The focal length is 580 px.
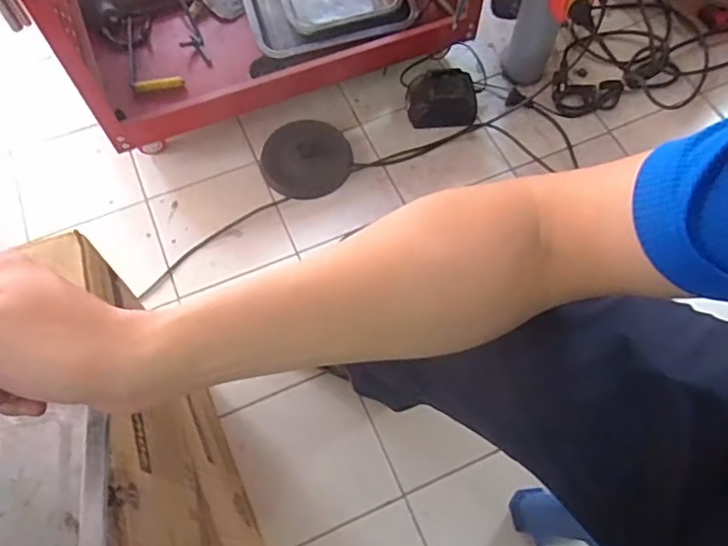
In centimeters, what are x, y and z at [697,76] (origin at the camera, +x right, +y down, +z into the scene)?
(58.8, -35.0, 103.2)

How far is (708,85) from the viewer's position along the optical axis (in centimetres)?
102.9

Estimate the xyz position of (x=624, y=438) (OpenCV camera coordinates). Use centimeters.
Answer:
(17.2, 10.9, 39.3)

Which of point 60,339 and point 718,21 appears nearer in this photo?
point 60,339

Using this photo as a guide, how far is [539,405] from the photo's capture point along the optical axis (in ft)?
1.29

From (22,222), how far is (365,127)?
1.986ft

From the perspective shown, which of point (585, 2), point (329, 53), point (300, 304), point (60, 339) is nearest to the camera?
point (60, 339)

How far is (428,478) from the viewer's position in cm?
78.8

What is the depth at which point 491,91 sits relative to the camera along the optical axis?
1.05m

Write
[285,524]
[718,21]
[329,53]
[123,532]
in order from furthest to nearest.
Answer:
[718,21], [329,53], [285,524], [123,532]

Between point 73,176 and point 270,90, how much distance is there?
1.227ft

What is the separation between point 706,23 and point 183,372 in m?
1.19

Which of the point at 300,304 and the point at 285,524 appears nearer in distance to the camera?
the point at 300,304

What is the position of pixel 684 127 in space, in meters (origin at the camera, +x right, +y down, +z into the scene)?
(0.555, -0.254, 1.015)

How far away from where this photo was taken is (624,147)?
1.00 m

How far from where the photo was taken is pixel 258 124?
1022 mm

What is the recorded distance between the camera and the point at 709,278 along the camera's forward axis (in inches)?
11.10

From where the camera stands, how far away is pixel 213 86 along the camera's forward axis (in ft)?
3.27

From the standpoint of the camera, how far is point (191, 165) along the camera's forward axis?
1000 mm

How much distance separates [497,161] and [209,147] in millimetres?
499

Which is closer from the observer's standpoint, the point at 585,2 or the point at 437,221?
the point at 437,221

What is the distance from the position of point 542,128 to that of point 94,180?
77.4 centimetres

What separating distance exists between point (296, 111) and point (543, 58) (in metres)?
0.46
